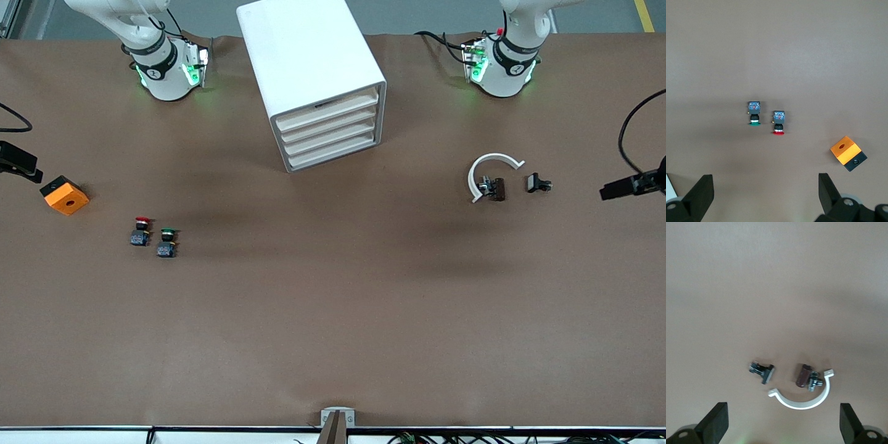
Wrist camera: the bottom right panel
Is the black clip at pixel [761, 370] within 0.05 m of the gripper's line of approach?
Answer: no
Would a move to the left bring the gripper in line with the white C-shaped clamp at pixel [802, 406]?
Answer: no
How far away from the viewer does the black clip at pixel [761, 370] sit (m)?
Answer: 0.532 m
